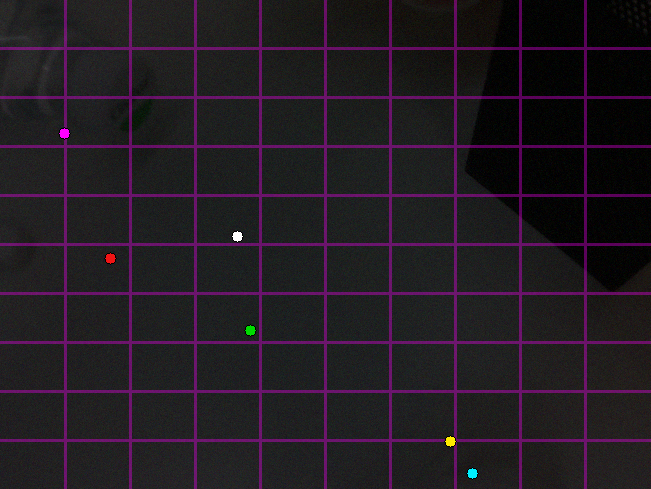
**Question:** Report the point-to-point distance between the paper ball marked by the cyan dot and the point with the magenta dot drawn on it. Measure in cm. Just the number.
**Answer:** 21.5

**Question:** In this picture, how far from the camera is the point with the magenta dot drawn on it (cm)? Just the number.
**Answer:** 27.1

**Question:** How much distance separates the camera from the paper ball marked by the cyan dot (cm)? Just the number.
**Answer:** 20.8

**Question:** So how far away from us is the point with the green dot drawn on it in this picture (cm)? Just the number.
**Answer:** 23.3

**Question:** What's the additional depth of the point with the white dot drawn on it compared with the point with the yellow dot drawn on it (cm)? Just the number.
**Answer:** 3.4

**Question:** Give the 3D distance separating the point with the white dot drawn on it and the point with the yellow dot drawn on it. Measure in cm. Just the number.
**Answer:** 11.1

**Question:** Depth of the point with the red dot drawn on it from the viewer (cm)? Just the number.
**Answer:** 24.9

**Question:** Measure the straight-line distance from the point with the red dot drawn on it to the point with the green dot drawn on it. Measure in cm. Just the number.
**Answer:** 6.6

